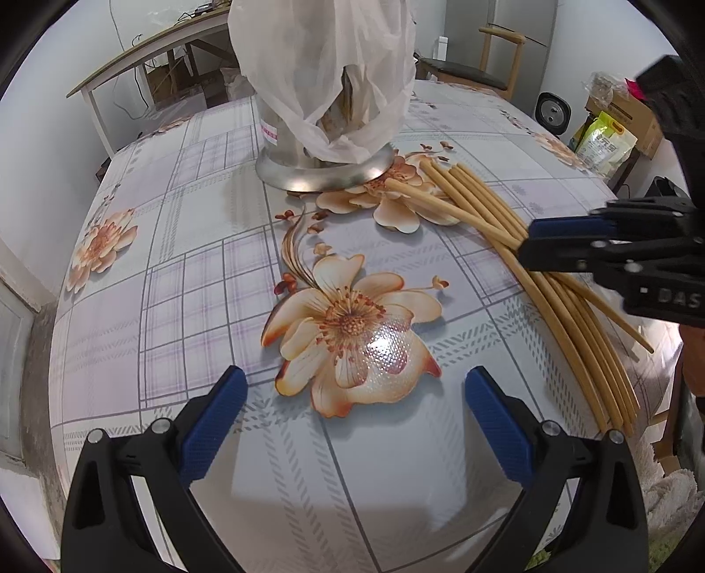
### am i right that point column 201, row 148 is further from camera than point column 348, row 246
yes

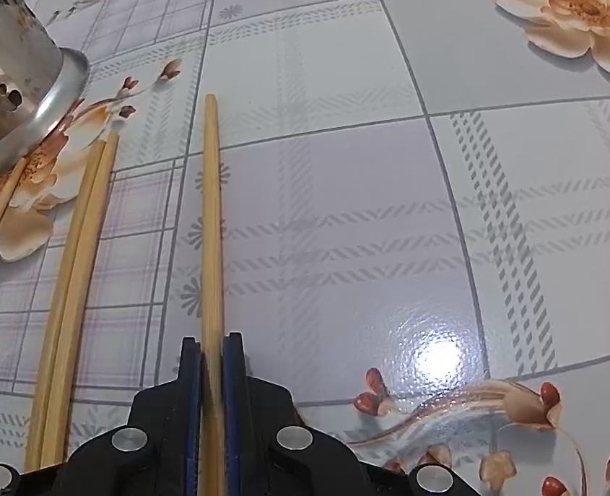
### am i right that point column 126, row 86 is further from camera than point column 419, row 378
yes

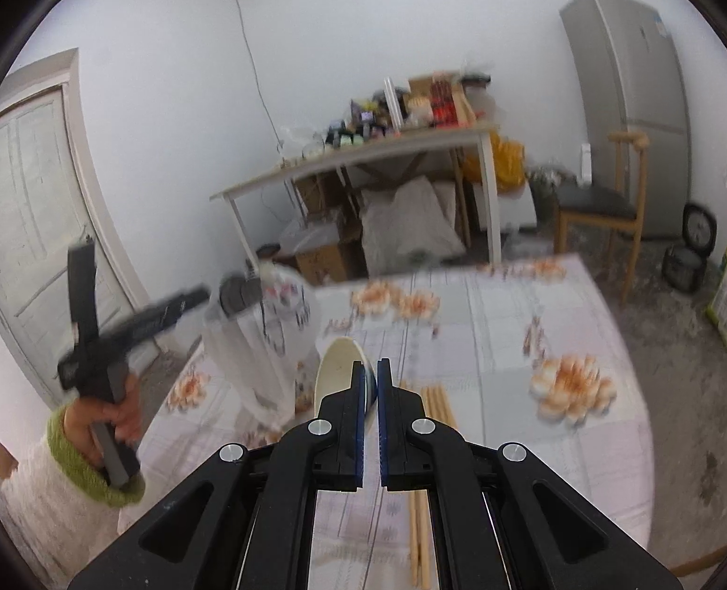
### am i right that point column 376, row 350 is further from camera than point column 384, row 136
no

